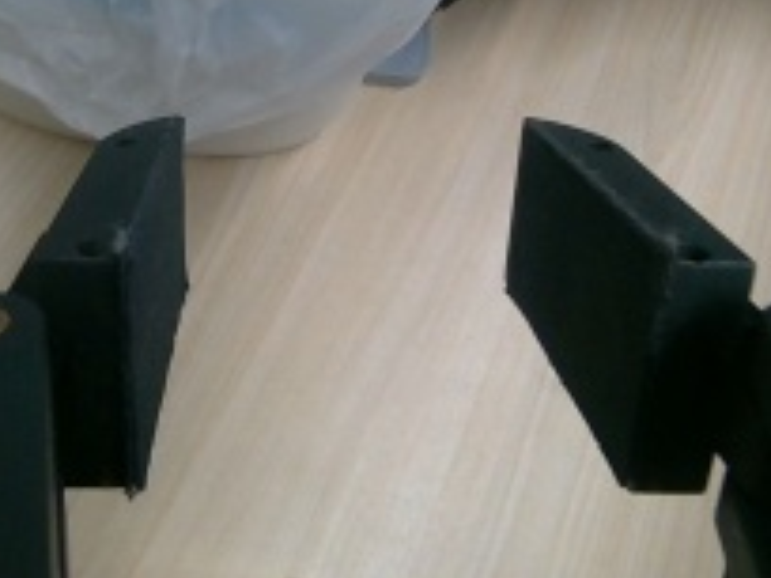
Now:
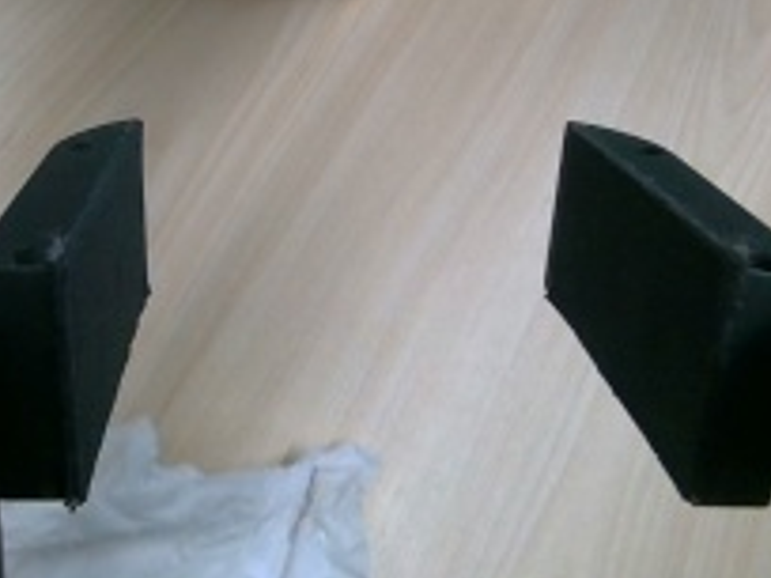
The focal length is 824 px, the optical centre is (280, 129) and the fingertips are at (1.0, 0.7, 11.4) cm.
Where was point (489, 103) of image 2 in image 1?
[418, 244]
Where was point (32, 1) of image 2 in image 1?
[2, 181]
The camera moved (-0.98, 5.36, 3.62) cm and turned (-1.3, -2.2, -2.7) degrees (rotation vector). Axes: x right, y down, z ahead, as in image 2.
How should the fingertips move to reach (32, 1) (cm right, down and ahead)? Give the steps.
Match in image 1: (2, 181)
Lens distortion: small
Without the rotation = (2, 181) rotated by (1.3, 2.2, 2.7) degrees = (35, 150)
Disparity in y = 150 − 1 = 149 px
Pixels from centre = 150 − 129 = 21 px
Depth = (focal length × move down − pixels from centre × move ahead) ÷ disparity = (824 × 5.36 − 21 × 3.62) ÷ 149 = (4416.64 − 76.02) ÷ 149 = 4340.62 ÷ 149 = 29.1 cm
Right of the camera = (x − centre x) × depth ÷ focal length = (32 − 280) × 29.1 ÷ 824 = -8.8 cm
Down from the camera = (y − centre y) × depth ÷ focal length = (1 − 129) × 29.1 ÷ 824 = -4.5 cm
From the fingertips = (right, down, depth) − fingertips = (-8.8, -4.5, 29.1) − (1.0, 0.7, 11.4) = (-9.8, -5.2, 17.7) cm
Between the fingers? no
